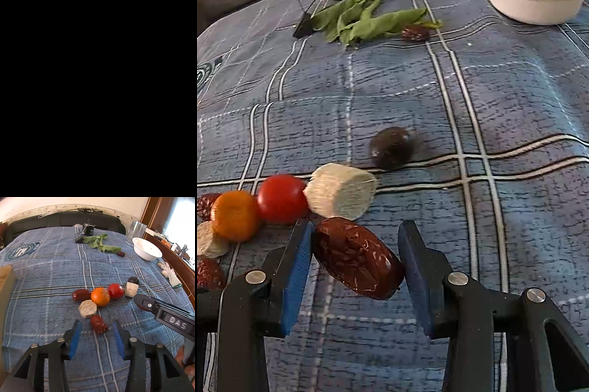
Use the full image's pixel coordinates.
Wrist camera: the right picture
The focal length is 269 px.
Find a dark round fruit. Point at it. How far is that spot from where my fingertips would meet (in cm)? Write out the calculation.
Where the fingertips would meet: pixel (355, 230), depth: about 12.9 cm
Dark round fruit: pixel (391, 141), depth: about 15.0 cm
Forward = object depth - fingertip depth = 15.0 - 12.9 = 2.1 cm
Right of the fingertips: about 2.0 cm
Down from the fingertips: about -4.5 cm
Total distance = sqrt(forward^2 + right^2 + down^2) = sqrt(2.1^2 + 2.0^2 + (-4.5)^2) = 5.4 cm
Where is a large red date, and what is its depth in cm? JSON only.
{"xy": [357, 263], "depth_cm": 10.4}
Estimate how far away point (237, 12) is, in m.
0.560
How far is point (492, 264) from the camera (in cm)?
10.7
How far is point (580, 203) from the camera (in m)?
0.102
